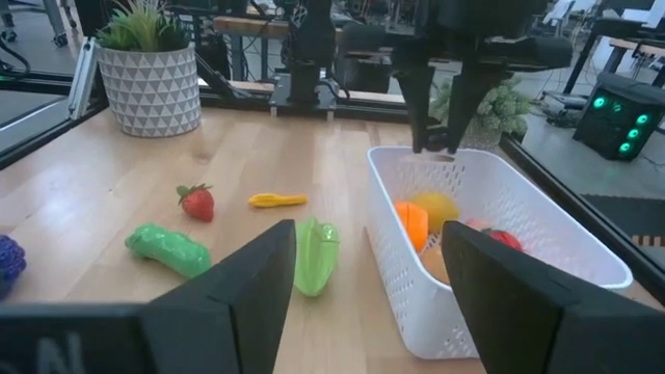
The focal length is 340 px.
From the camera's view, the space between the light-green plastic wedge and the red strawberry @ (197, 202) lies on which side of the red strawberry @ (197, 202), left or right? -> right
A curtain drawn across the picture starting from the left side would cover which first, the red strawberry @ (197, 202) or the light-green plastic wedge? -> the red strawberry
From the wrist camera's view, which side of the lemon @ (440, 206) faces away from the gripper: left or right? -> right
